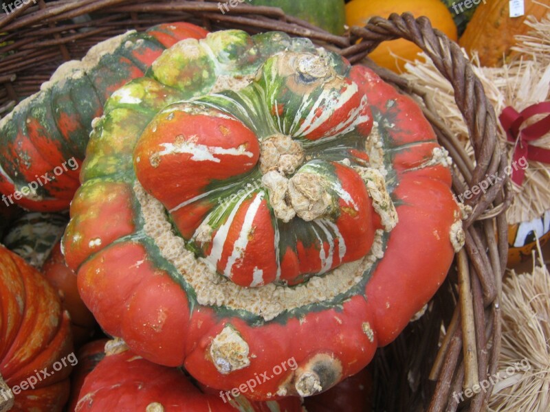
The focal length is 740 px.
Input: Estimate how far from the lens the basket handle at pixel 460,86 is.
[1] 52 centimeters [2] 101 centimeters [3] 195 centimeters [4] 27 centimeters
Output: [1]
